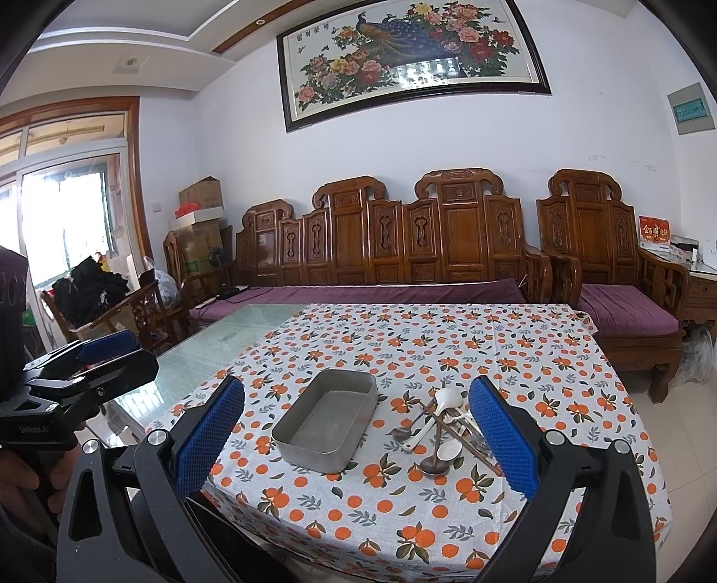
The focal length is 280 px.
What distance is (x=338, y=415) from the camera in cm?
48.8

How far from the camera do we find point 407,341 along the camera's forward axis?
0.727 metres

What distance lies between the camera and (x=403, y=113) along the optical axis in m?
1.405

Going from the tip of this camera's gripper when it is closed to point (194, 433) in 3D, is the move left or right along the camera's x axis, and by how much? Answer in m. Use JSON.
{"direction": "left", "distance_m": 0.055}

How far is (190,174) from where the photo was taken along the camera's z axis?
2.128 m

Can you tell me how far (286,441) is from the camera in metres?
0.418

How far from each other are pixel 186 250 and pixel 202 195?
19.91 inches

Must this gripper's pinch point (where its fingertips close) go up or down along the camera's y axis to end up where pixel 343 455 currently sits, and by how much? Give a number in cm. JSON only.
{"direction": "down", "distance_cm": 18.8}

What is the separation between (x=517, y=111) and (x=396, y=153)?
828 millimetres

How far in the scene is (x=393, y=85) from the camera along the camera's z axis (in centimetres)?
133.5

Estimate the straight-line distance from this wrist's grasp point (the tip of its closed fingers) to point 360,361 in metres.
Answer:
0.550

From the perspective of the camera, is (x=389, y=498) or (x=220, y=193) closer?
(x=389, y=498)

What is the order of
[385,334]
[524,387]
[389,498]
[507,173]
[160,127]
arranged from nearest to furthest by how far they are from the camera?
[389,498] → [524,387] → [385,334] → [507,173] → [160,127]

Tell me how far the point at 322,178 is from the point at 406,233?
2.357 ft

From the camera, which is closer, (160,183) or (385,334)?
(385,334)

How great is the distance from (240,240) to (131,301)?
3.986ft

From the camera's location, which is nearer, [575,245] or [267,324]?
[267,324]

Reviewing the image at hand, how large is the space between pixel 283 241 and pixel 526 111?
1885mm

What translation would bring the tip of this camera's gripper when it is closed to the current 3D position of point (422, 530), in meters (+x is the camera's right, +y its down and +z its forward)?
(0.079, 0.245, 0.118)

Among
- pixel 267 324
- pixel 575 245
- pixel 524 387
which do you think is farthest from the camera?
pixel 575 245

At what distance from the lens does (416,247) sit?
1.568 meters

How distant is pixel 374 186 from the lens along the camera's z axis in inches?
63.29

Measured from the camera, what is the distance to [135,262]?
1.827 m

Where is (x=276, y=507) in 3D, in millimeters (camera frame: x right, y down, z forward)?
(-115, 291, 301)

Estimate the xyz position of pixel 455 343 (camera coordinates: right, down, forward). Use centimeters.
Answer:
(25.4, 10.4, 67.4)

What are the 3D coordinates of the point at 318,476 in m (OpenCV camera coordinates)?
(-0.059, 0.264, 0.357)

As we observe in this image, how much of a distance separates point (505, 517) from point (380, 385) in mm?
374
